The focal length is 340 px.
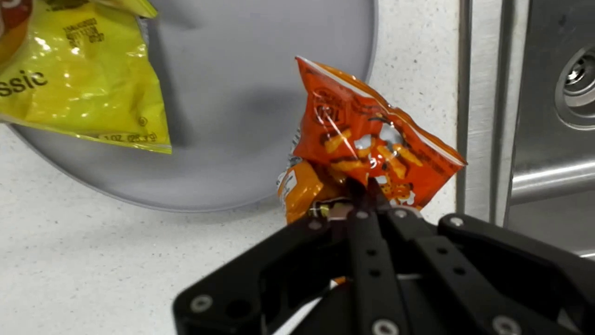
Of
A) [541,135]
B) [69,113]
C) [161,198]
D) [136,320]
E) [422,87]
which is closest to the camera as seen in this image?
[69,113]

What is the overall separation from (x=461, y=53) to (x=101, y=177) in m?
0.289

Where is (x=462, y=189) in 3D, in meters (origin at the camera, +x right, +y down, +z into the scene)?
(0.142, 0.023, 0.297)

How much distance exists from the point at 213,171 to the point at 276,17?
0.127m

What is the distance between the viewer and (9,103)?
172 mm

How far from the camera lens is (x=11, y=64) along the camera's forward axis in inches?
6.74

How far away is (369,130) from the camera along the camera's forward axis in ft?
0.488

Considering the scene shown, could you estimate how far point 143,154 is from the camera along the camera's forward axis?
0.873ft

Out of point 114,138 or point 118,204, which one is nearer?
point 114,138

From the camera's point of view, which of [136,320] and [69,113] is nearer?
[69,113]

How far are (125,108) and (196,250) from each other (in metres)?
0.161

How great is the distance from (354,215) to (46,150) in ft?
0.816

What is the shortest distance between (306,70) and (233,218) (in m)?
0.187

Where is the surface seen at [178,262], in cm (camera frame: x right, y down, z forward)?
(-11.7, 9.4, 32.4)

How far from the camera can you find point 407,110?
26.2 cm

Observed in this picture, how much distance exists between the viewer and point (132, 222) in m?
0.300

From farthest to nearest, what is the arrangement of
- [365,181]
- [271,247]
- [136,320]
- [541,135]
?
[541,135]
[136,320]
[365,181]
[271,247]

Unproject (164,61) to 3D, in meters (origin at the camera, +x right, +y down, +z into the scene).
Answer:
(-0.094, -0.070, 0.234)

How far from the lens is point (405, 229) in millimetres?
113

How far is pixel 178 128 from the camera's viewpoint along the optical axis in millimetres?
257

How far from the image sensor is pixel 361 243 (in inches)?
3.97

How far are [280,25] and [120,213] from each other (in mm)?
210

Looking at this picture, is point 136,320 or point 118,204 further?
point 136,320
